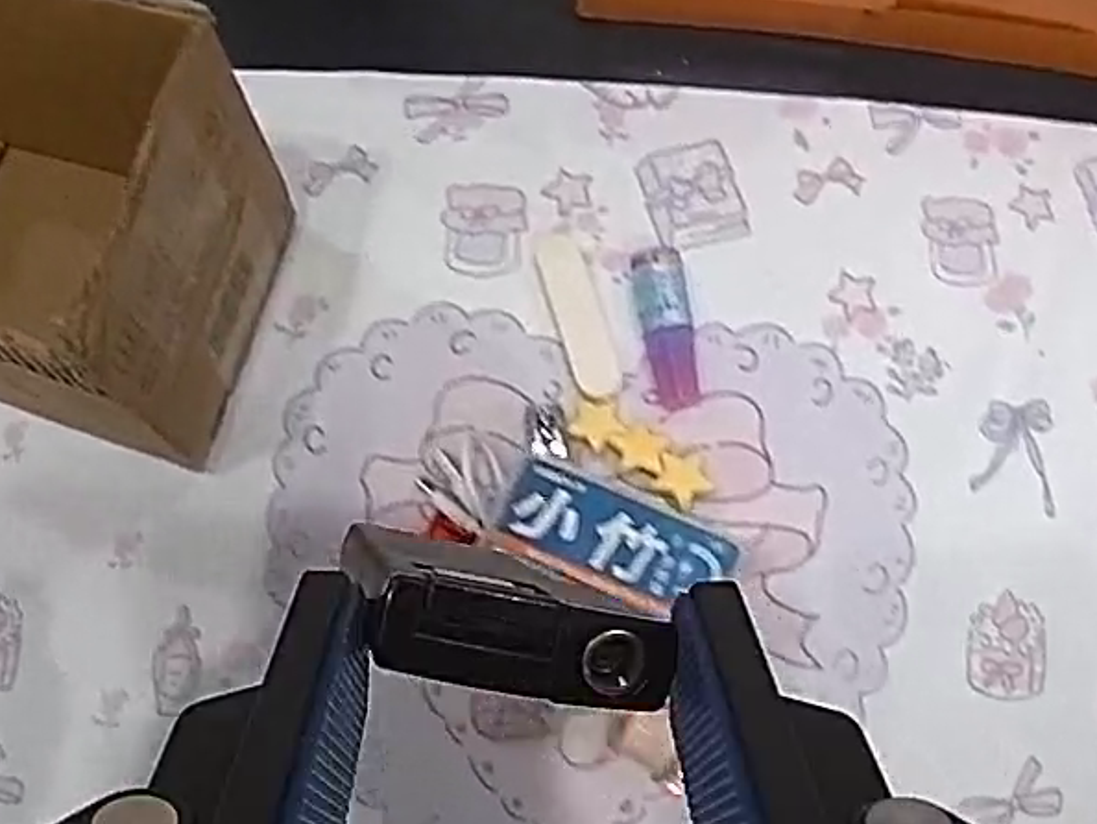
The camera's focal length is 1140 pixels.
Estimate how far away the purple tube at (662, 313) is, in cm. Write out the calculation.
Physical size ≈ 5.7 cm
Edge pixels: (652, 250), (678, 409)
Apparent size = √((678 − 652)² + (409 − 250)²) = 161 px
Distance from the camera = focal length × physical size ÷ apparent size = 1140 × 5.7 ÷ 161 = 40.4 cm
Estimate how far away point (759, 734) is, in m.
0.087
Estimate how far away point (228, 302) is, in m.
0.375
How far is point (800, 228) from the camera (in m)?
0.427
